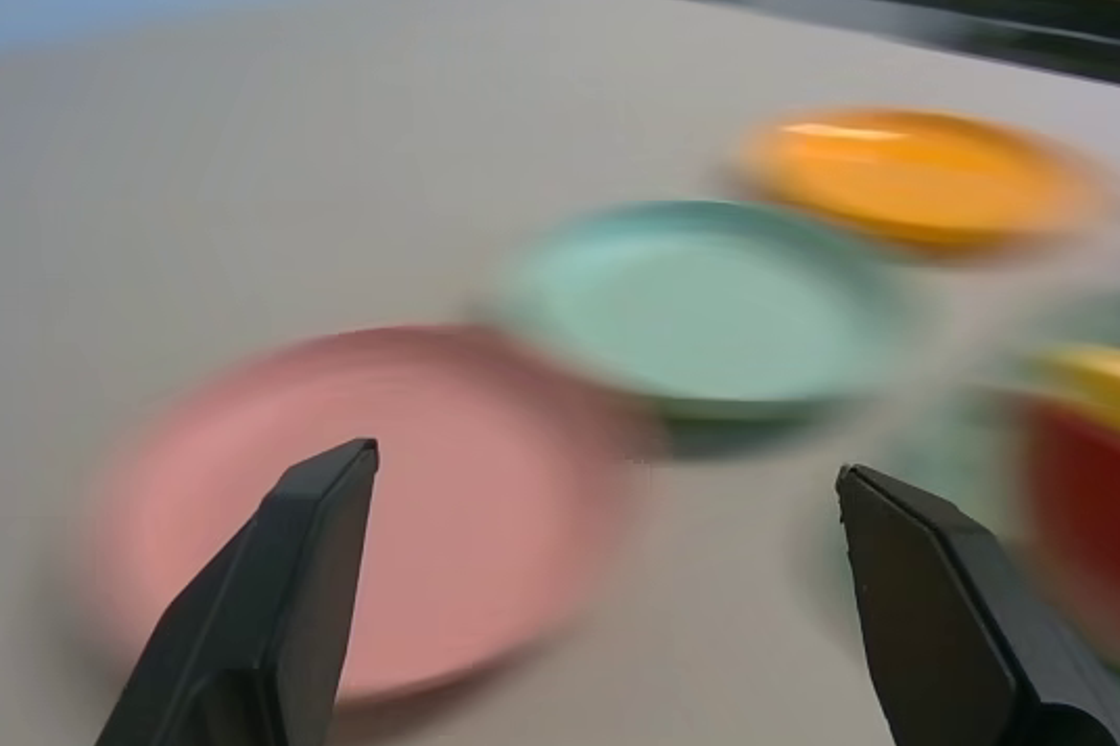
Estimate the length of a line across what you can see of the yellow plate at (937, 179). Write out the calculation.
Physical size ≈ 21.2 cm
Edge pixels: (746, 148), (1093, 206)
Size in pixels = √((1093 − 746)² + (206 − 148)²) = 352 px
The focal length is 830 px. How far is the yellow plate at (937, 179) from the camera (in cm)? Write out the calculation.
Distance from the camera = focal length × physical size / size in pixels = 830 × 21.2 / 352 = 50.0 cm
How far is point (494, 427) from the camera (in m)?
0.350
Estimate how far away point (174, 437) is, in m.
0.332
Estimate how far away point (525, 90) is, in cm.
66.0
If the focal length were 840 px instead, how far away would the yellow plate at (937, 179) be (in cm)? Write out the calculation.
Distance from the camera = focal length × physical size / size in pixels = 840 × 21.2 / 352 = 50.6 cm
